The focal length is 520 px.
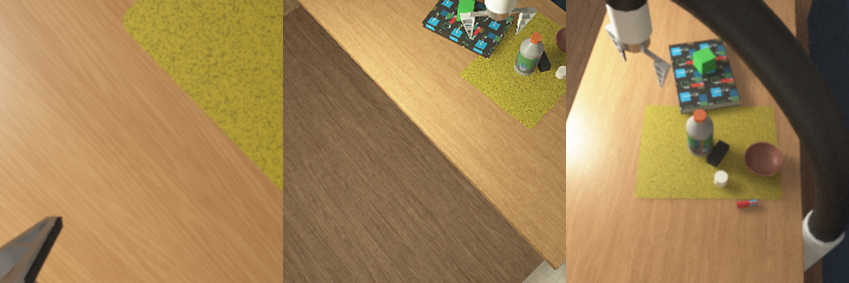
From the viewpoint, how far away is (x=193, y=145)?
1.311 feet

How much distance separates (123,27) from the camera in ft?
1.219

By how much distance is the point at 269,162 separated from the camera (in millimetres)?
394

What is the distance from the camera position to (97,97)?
0.395 m

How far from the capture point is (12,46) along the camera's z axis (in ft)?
1.274

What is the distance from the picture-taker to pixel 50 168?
423 mm
